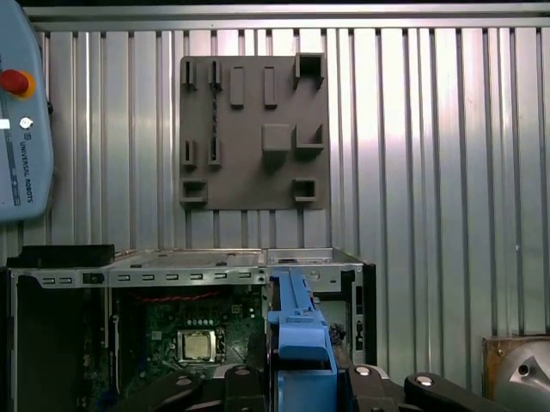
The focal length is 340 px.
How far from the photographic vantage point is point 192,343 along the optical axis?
458 millimetres

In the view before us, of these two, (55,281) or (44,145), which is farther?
(44,145)

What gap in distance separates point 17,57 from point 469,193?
25.25 inches

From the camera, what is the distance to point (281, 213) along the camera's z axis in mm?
480

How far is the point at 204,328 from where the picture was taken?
460 millimetres

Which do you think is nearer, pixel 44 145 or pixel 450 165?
pixel 44 145

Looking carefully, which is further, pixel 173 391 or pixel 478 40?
pixel 478 40

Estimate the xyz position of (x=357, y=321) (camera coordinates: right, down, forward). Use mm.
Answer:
(77, 103, 316)

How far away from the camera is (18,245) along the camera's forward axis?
18.68 inches

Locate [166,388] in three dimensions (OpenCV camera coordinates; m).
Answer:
(-0.032, 0.053, 0.101)

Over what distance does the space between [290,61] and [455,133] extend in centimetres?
25.9

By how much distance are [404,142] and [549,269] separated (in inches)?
11.08

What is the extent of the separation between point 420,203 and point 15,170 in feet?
1.807

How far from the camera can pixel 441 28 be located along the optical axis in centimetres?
49.3

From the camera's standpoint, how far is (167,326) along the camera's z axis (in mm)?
461

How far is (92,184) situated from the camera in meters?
0.476

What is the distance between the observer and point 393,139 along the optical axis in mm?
487

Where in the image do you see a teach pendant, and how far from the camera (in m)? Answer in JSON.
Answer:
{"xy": [16, 112], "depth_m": 0.438}
